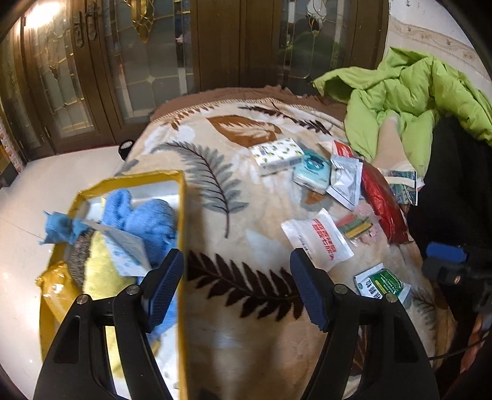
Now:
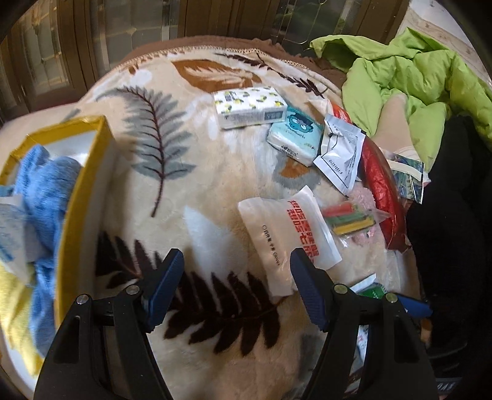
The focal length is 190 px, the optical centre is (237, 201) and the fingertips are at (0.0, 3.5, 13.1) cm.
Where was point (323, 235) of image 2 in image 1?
[338, 239]
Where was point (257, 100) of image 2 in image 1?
[283, 152]
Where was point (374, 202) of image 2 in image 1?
[373, 211]
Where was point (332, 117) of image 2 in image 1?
[336, 156]
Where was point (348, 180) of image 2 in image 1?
[353, 199]
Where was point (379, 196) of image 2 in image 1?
[378, 206]
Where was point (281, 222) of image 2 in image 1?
[309, 232]
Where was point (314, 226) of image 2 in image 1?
[331, 233]
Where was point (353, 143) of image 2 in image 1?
[353, 172]
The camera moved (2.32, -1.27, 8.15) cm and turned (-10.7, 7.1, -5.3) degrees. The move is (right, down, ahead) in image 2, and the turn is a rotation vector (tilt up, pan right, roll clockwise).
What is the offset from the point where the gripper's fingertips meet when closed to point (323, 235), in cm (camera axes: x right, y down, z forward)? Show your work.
Same point in image 1: (338, 239)
Lens distortion: too large to triangulate
Depth by eye: about 14.6 cm
Right of the camera: about 7.3 cm
Down from the camera: about 2.8 cm
From the fingertips = (right, down, depth) - fingertips = (7.3, 2.8, 14.6) - (0.0, 3.5, 13.1) = (7.3, -0.7, 1.5) cm
Between the fingers? no
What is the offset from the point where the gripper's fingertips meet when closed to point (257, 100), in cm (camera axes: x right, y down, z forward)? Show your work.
Same point in image 1: (283, 152)
Lens distortion: too large to triangulate
Depth by eye: about 17.2 cm
Right of the camera: about 2.1 cm
Down from the camera: about -10.2 cm
From the fingertips = (right, down, depth) - fingertips = (2.1, -10.2, 17.2) - (0.0, 3.5, 13.1) = (2.1, -13.7, 4.1) cm
Between the fingers? no
